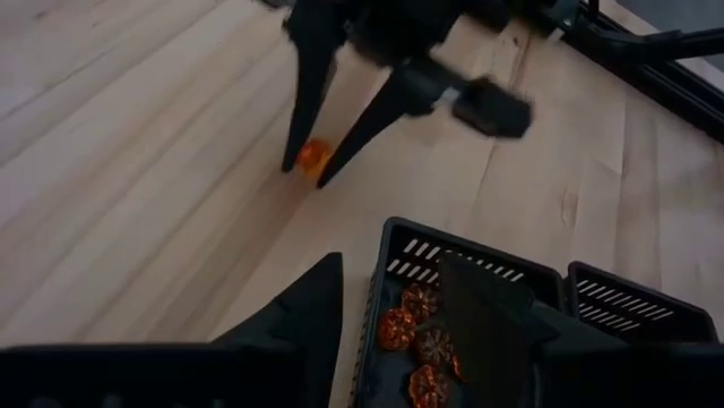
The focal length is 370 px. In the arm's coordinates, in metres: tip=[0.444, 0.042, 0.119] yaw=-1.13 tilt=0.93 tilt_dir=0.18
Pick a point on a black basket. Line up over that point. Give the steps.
Black basket: pixel (631, 312)
Where the gripper would land: (315, 345)
Offset right in the image ≈ 0.208 m
Offset up in the image ≈ 0.024 m
Image right, in the arm's axes = (cos(yaw), sin(yaw)) = (cos(-1.13), sin(-1.13)) = (0.427, -0.904)
Image up, in the arm's axes = (-sin(yaw), cos(yaw)) = (0.904, 0.427)
Move = offset right × image right + offset up × image up = 0.208 × (0.427, -0.904) + 0.024 × (0.904, 0.427) = (0.111, -0.178) m
Goal = tip + move = (0.444, 0.042) + (0.111, -0.178) = (0.555, -0.136) m
Length of the move = √(0.111² + (-0.178)²) = 0.210 m
Lined up to begin with (within 0.02 m)? 0.210 ≥ 0.02, so no
